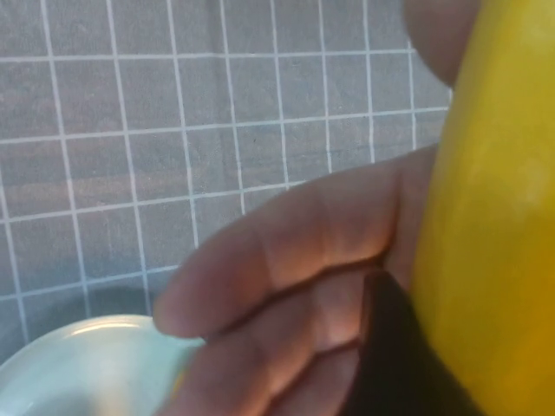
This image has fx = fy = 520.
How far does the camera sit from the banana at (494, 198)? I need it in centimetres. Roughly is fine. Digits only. 8
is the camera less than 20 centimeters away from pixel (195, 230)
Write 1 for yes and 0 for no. 0
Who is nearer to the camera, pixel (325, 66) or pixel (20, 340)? pixel (20, 340)
